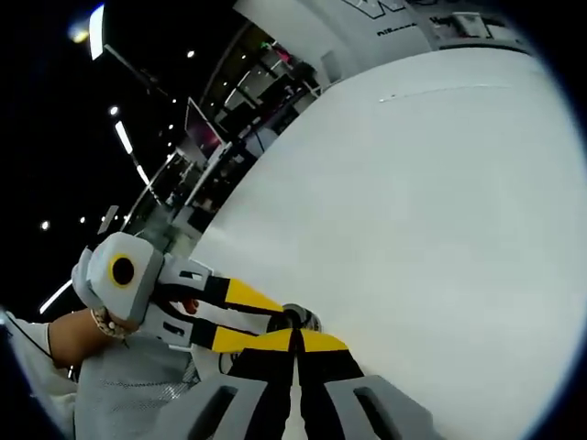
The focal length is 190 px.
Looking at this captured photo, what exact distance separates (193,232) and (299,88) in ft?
10.729

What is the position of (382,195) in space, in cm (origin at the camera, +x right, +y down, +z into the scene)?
(8.7, -3.8, 17.7)

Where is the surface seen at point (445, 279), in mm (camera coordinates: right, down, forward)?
(97, 30, 96)

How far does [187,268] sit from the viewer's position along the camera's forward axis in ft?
0.507

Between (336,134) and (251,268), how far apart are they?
30.0 centimetres

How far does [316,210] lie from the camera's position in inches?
9.32

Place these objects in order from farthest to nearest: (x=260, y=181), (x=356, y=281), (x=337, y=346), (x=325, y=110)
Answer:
1. (x=325, y=110)
2. (x=260, y=181)
3. (x=356, y=281)
4. (x=337, y=346)

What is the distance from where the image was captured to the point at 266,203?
1.158ft

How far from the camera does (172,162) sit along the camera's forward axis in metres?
4.109

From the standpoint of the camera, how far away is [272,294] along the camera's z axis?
197 mm

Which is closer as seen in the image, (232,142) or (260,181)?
(260,181)

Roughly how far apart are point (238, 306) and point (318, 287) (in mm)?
71

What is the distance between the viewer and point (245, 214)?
39.9 centimetres

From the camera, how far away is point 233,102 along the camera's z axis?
3.312 m

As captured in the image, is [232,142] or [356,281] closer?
[356,281]

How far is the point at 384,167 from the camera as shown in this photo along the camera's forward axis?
7.82 inches

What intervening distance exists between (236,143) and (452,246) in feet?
2.267

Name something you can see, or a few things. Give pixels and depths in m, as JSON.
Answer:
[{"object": "wheel", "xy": [299, 318], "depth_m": 0.137}]
